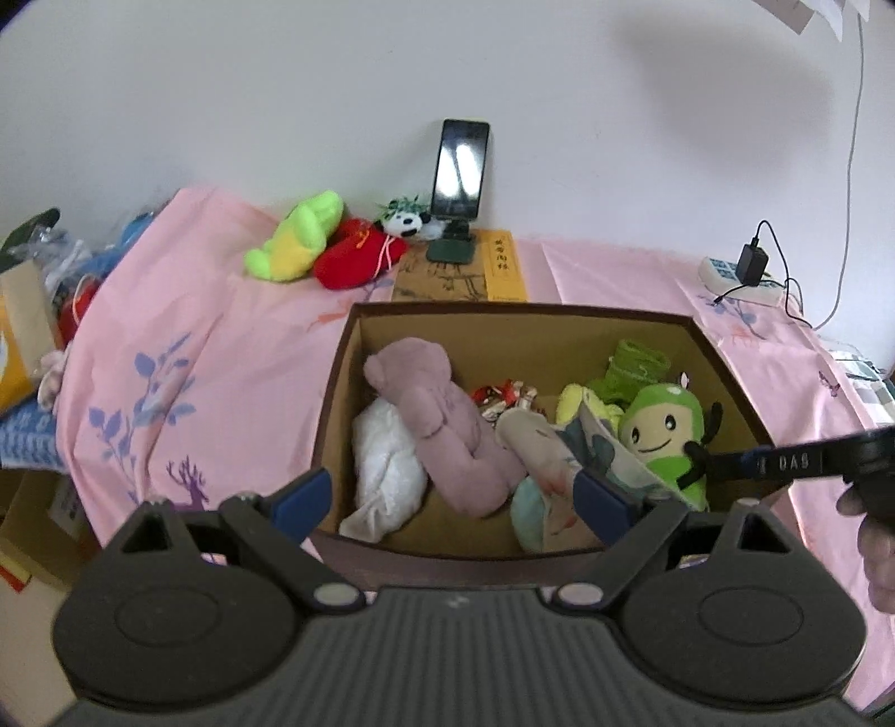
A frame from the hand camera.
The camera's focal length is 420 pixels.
[request] Which one is closer to the lens, the cardboard box seen at column 551, row 347 or the green smiling plush, in this image?
[reply] The green smiling plush, by the look of it.
[request] What's the distance from my viewpoint to the pink teddy bear?
[reply] It's about 11.6 in away.
[request] How long is the pink teddy bear in reality?
[reply] Roughly 6.2 in at its longest.
